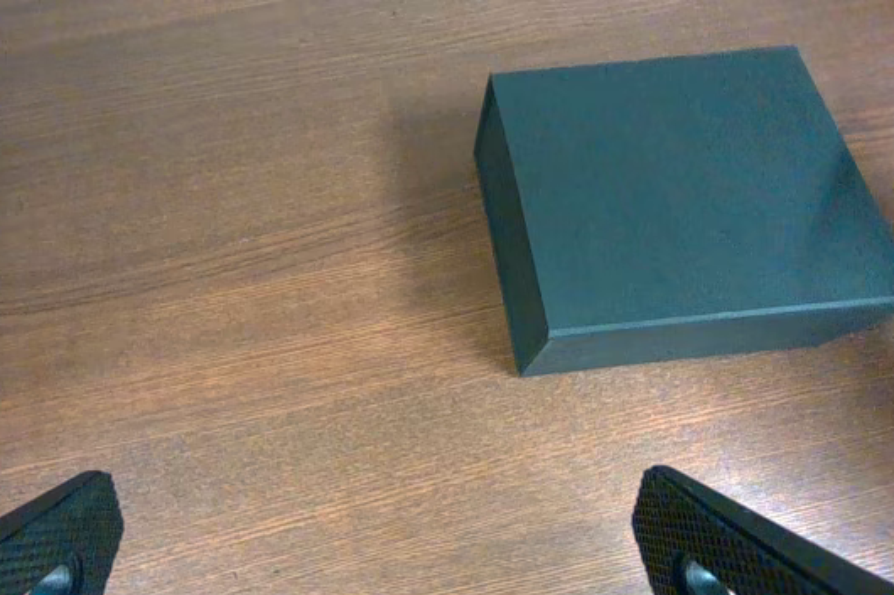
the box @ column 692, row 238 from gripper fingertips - 11.1 in
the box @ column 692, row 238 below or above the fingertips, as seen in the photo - above
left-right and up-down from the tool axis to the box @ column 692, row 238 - 6.9 in right and 1.1 in down
